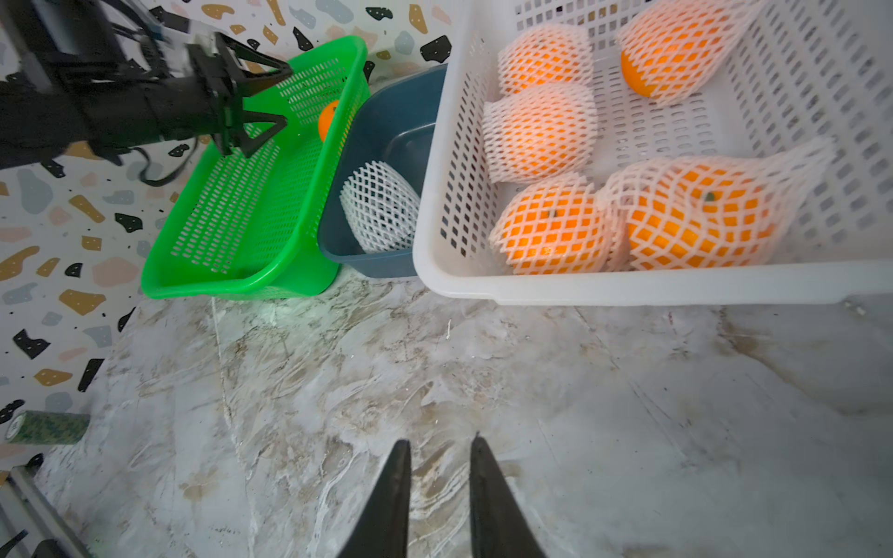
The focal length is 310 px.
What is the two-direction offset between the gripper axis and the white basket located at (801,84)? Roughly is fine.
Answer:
Right: 9 in, up: 4 in
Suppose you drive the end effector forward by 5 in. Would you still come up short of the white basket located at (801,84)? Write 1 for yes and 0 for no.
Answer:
1
